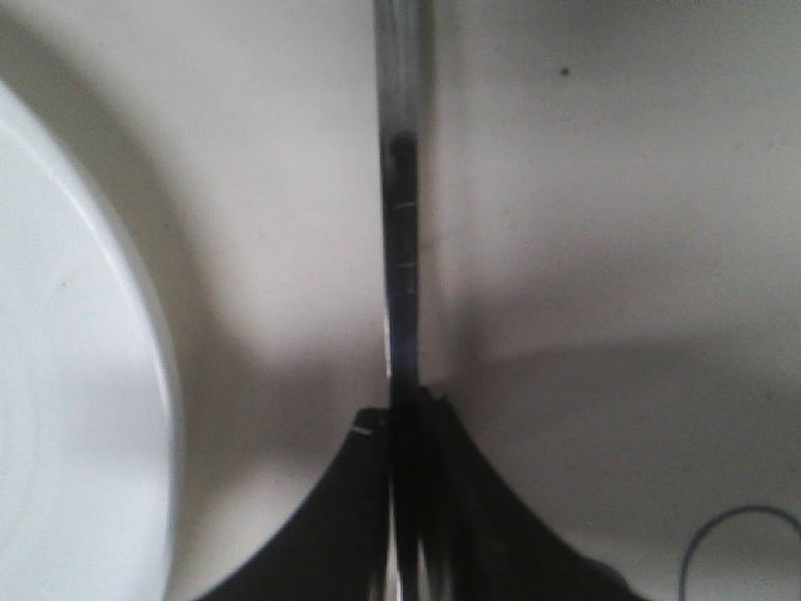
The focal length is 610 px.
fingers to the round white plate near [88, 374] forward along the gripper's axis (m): 0.012
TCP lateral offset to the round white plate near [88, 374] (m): left 0.065
